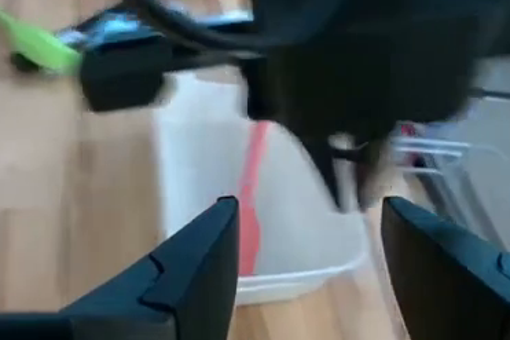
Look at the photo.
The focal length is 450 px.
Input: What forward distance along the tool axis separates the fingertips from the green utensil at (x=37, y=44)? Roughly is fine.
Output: about 31 centimeters
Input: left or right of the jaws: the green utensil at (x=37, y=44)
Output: left
